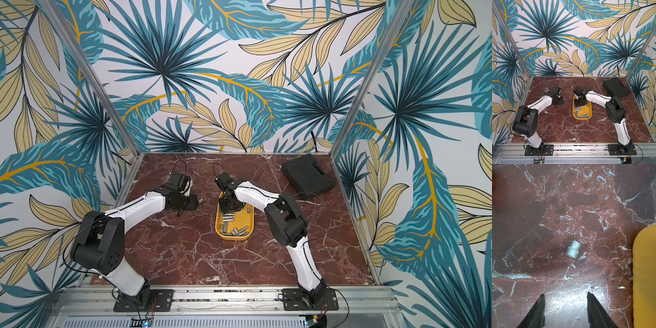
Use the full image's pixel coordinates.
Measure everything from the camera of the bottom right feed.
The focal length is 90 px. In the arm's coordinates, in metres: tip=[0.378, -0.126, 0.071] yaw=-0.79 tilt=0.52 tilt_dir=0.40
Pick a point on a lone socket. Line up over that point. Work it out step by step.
Lone socket: at (572, 249)
Where the gripper would land: (559, 279)
Error right in the image ~ 0.017 m
Error up in the image ~ 0.046 m
Image right, in the arm's axes = (cos(yaw), sin(yaw)) = (cos(-0.79), sin(-0.79)) = (0.704, -0.710)
Image up, in the arm's axes = (-sin(yaw), cos(yaw)) = (0.710, 0.704)
Move = error right * image right + error up * image up = 0.017 * (0.704, -0.710) + 0.046 * (0.710, 0.704) = (0.045, 0.020) m
New position = tip + move = (0.378, -0.126) + (0.045, 0.020) = (0.423, -0.106) m
Length of the move = sqrt(0.045**2 + 0.020**2) = 0.049 m
Lined up before the move (within 0.02 m)? 0.049 >= 0.02, so no
